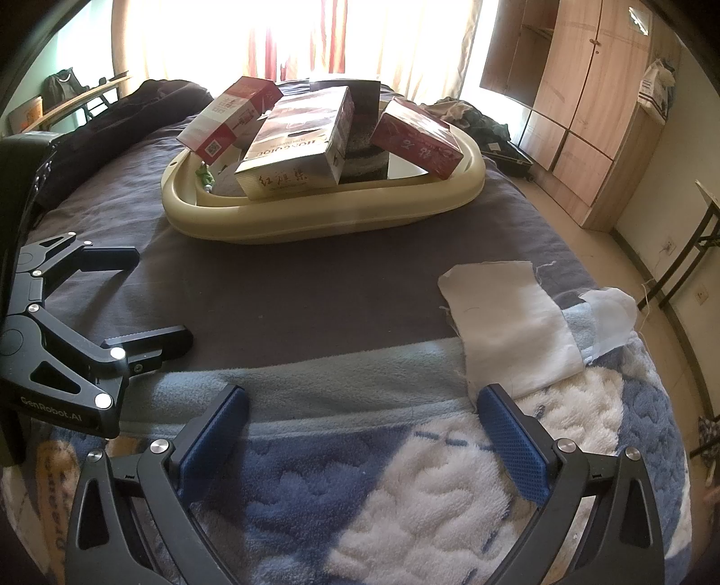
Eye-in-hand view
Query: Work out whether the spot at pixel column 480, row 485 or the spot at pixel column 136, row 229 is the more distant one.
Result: The spot at pixel column 136, row 229
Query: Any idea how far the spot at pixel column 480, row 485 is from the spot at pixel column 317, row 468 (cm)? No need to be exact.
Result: 6 centimeters
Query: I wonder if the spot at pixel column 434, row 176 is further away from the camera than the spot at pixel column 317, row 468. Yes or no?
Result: Yes
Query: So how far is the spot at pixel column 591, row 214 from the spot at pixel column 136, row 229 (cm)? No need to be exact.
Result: 158 centimeters
